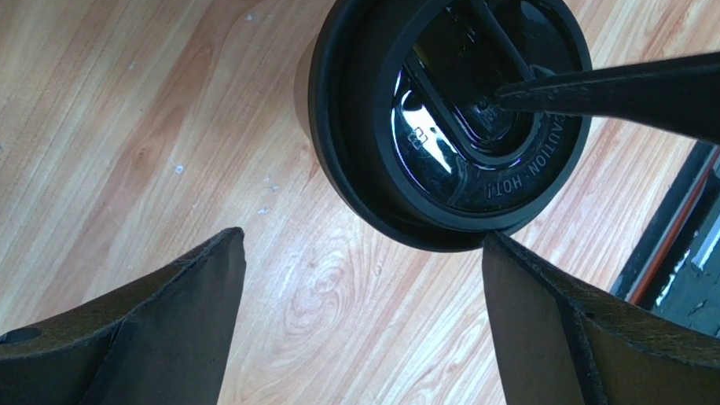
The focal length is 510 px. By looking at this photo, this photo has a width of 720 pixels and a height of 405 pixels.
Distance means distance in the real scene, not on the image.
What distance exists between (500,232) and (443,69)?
0.048 metres

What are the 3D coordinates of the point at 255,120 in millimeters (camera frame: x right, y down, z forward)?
(-45, -35, 220)

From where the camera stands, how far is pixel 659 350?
68 millimetres

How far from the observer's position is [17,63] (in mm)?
187

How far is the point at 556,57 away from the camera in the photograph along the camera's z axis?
141 mm

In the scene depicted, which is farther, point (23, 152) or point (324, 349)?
point (324, 349)

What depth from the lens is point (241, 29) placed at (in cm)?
20.9

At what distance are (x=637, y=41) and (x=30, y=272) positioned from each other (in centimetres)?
31.7

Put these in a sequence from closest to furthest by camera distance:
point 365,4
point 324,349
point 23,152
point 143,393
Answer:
point 143,393 → point 365,4 → point 23,152 → point 324,349

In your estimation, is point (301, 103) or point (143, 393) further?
point (301, 103)

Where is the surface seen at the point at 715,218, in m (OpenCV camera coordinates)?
(0.230, 0.010, 0.326)

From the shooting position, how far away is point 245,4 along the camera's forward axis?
8.17 inches

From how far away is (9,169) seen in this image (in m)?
0.194

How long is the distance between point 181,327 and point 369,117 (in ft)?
0.205

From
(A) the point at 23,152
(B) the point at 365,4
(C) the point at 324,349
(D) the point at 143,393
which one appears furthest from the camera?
(C) the point at 324,349

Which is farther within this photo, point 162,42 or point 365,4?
point 162,42

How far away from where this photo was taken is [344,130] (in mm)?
133

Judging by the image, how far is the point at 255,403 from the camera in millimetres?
251

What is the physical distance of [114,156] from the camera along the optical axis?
0.674ft

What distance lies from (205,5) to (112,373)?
168 mm

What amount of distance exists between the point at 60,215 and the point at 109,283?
34 millimetres

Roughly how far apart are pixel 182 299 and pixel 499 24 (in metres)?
0.101

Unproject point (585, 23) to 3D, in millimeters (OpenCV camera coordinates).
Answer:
(118, -94, 262)
